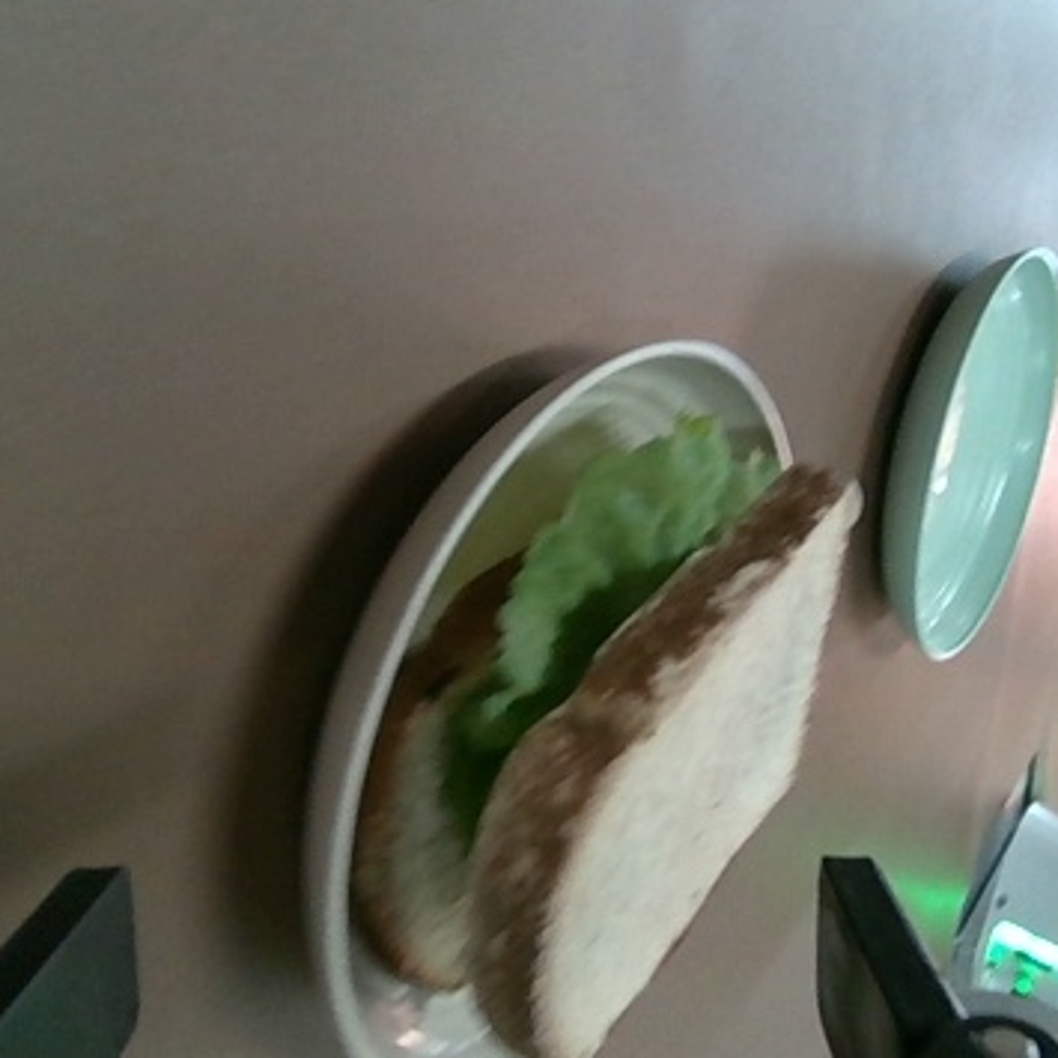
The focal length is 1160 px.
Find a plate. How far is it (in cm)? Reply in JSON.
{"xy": [976, 511], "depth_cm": 60.5}
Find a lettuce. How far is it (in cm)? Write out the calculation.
Position in the image: (651, 505)
Edges: (447, 745), (720, 426)
Span in pixels = √((720 − 447)² + (745 − 426)²) = 420 px
Real span ≈ 9.9 cm
Depth = focal length × real span ÷ span in pixels = 1160 × 9.9 ÷ 420 = 27.3 cm
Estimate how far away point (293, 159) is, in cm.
20.9
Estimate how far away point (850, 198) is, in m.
0.410
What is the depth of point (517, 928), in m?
0.211
